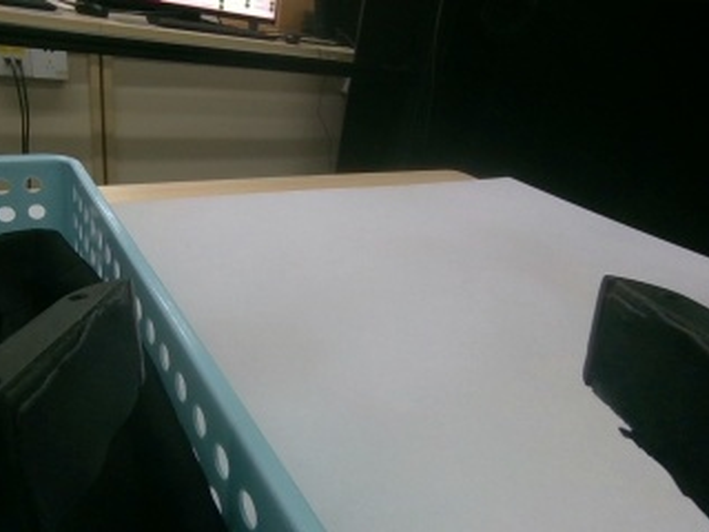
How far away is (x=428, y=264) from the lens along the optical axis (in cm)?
42.7

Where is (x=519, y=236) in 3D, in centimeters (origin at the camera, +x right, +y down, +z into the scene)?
(17.8, -3.2, 54.0)

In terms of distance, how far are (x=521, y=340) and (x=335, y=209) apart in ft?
0.776

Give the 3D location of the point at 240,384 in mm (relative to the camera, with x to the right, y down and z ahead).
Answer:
(-60, 62, 247)

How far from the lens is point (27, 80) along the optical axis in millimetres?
1160

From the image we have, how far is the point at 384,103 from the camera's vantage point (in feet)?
5.191

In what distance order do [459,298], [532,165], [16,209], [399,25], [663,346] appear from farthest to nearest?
1. [399,25]
2. [532,165]
3. [459,298]
4. [16,209]
5. [663,346]

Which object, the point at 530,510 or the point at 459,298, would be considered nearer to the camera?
the point at 530,510

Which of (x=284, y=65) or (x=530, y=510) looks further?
(x=284, y=65)

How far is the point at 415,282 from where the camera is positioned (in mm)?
394

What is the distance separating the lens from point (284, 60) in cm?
128.7

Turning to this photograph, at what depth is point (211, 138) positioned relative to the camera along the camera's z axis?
5.152ft

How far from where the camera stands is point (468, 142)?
1.385 meters

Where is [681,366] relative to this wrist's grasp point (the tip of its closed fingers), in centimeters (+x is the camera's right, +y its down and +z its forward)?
(5.0, 0.8, -3.7)

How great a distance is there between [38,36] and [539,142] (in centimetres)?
119.6

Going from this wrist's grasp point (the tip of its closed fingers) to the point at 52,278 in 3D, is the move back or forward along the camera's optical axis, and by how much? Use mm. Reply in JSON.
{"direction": "forward", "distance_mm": 94}

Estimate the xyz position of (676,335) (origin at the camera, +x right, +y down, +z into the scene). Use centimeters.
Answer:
(4.9, 1.1, 7.7)

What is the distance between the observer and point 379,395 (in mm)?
264

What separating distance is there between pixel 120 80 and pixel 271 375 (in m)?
1.349

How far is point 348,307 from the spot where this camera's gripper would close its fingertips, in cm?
22.6

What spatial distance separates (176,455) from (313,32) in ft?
6.663

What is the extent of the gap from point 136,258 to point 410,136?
1.507 meters

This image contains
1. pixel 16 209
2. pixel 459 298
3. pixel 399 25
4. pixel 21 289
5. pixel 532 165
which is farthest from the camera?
pixel 399 25

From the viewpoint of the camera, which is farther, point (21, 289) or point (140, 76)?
point (140, 76)

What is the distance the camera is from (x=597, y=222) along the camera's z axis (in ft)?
2.093

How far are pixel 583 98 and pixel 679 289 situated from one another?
70.0cm

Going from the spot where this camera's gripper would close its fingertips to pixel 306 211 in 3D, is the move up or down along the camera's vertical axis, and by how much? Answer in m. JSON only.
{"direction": "up", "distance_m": 0.062}
